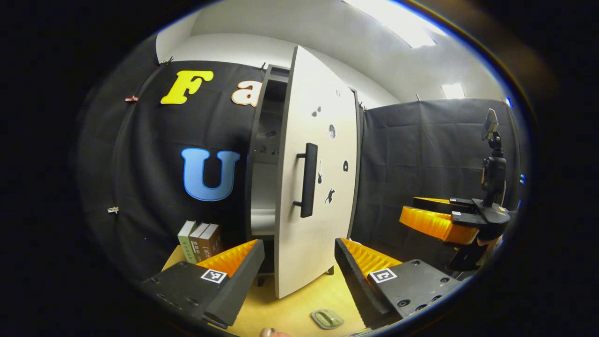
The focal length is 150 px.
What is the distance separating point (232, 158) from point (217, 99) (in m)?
0.445

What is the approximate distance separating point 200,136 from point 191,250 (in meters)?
0.660

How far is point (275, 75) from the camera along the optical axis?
0.450 metres

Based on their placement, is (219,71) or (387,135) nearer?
(219,71)

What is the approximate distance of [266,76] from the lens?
42.8 centimetres

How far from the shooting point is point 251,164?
1.329 feet

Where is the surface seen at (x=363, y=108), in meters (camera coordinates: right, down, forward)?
(0.683, -0.740, 1.339)

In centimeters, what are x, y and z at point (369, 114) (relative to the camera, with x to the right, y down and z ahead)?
(69.8, -62.4, 125.5)

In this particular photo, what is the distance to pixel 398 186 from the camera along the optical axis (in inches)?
37.63

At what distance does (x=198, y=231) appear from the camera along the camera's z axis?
445 millimetres

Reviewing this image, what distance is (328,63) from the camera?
1185 millimetres

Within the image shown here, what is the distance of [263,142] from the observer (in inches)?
28.00

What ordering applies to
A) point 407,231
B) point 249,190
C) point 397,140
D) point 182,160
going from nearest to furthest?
point 249,190 → point 182,160 → point 407,231 → point 397,140

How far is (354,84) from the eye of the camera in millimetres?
1319

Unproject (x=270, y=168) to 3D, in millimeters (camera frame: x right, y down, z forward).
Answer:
(-136, -13, 733)

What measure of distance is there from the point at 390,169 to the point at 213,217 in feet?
4.243

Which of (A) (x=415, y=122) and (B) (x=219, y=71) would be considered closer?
(B) (x=219, y=71)

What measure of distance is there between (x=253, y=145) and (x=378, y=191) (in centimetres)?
106.7

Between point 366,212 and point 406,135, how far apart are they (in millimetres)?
805

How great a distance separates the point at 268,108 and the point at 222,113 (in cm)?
30.4

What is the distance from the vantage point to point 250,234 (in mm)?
407

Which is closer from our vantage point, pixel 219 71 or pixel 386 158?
pixel 219 71

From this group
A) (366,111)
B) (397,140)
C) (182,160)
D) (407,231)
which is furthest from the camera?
(366,111)
